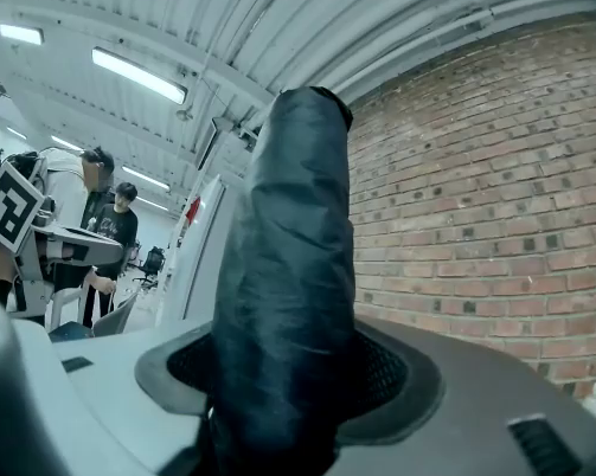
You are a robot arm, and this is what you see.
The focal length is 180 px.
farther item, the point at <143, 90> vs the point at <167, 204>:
The point at <167, 204>.
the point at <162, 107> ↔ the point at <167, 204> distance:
2.78m.
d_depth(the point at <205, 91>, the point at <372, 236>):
0.80m.
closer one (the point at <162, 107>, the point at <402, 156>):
The point at <402, 156>.
